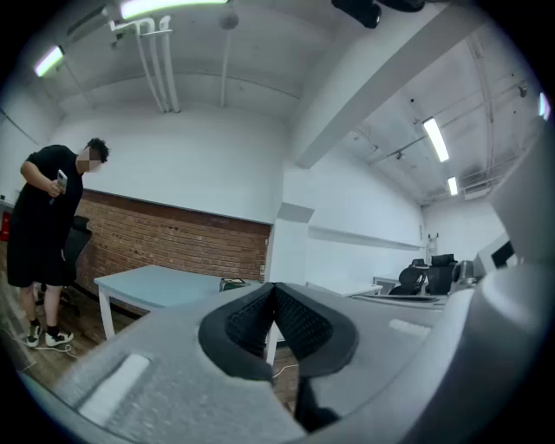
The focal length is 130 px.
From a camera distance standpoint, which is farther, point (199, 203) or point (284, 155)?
point (284, 155)

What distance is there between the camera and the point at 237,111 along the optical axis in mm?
1626

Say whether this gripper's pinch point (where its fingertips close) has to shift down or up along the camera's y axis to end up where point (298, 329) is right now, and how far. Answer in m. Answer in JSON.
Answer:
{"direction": "down", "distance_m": 0.021}

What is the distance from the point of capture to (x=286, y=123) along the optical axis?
1.897m

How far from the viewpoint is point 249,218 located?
1.412 metres

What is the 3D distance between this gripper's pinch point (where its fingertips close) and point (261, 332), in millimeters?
47

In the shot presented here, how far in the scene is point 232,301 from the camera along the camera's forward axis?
74mm

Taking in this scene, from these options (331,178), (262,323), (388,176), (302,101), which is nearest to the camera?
(262,323)

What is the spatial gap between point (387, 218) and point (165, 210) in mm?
3901

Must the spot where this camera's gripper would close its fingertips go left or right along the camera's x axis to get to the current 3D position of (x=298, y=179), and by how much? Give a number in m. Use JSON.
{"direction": "right", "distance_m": 0.259}

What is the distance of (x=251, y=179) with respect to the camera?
1.498m

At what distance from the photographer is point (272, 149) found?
1.689 metres

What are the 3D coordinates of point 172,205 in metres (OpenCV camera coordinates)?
(-1.076, -0.159, 1.154)

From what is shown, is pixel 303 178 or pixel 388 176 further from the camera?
pixel 388 176

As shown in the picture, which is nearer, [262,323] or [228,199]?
[262,323]

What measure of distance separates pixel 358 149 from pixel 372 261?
7.453 feet

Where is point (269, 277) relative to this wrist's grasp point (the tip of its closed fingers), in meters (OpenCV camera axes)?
(-0.077, 0.563, 1.222)

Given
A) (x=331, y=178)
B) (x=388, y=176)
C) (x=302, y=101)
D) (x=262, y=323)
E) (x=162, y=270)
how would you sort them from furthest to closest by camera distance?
(x=388, y=176), (x=331, y=178), (x=302, y=101), (x=162, y=270), (x=262, y=323)

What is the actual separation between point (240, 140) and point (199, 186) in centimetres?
81.5

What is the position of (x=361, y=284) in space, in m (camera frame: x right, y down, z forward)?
(1.222, 0.914, 1.576)

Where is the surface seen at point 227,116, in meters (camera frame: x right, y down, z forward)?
(-0.699, -1.513, 1.555)

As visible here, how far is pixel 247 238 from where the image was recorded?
149.8cm

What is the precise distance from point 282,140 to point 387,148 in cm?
223.0

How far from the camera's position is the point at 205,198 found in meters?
1.285

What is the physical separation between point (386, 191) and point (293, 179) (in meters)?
2.778

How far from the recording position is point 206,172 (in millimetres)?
1333

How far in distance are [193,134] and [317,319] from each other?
6.660 ft
